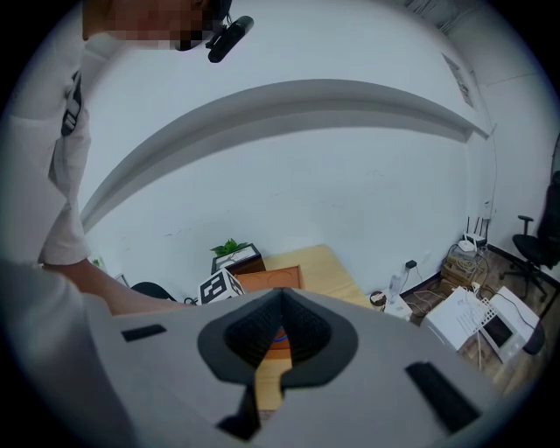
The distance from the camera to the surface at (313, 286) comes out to 43.3 centimeters.
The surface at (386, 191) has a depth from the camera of 62.7 centimeters.
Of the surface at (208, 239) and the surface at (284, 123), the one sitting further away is the surface at (208, 239).
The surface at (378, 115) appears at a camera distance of 51.5 centimeters.
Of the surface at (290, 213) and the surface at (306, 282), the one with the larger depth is the surface at (290, 213).
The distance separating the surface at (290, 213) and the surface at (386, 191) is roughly 57.3 centimeters.
